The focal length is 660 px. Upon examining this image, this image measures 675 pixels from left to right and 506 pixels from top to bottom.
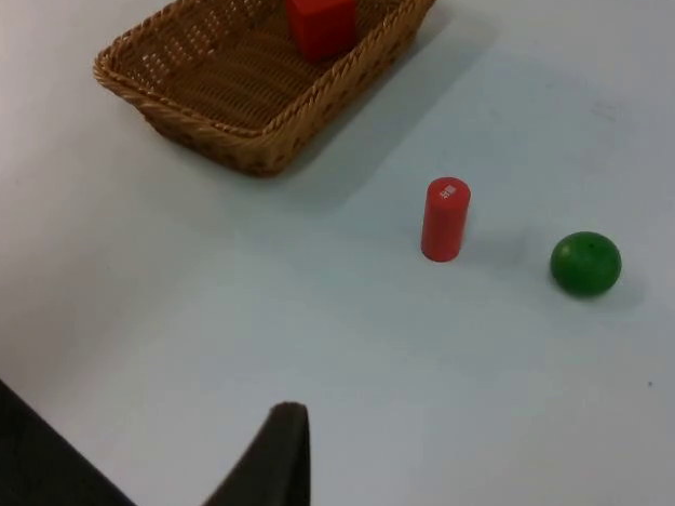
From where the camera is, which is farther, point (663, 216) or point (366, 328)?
point (663, 216)

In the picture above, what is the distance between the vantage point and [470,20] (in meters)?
0.652

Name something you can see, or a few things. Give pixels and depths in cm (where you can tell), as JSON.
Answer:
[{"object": "basket", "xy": [197, 111]}, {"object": "cylinder", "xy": [443, 220], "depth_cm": 43.6}, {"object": "ball", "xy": [585, 264], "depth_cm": 42.3}]

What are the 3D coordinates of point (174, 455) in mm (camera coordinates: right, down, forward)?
(-98, 122, 396)

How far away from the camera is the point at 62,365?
438mm

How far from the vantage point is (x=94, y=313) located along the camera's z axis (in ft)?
1.519

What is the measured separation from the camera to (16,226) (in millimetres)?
517

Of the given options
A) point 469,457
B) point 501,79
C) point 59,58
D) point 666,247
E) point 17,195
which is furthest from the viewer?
point 59,58

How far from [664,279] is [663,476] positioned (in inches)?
5.57

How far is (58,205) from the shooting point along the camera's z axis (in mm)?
528

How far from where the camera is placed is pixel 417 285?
0.462m

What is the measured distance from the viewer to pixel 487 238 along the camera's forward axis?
1.592 ft

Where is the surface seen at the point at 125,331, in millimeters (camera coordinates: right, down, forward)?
(-145, 54, 452)

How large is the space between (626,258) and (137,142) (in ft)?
1.314

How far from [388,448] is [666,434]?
0.537ft

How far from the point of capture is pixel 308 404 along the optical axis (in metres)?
0.411

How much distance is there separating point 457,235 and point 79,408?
272 millimetres

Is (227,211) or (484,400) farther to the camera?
(227,211)
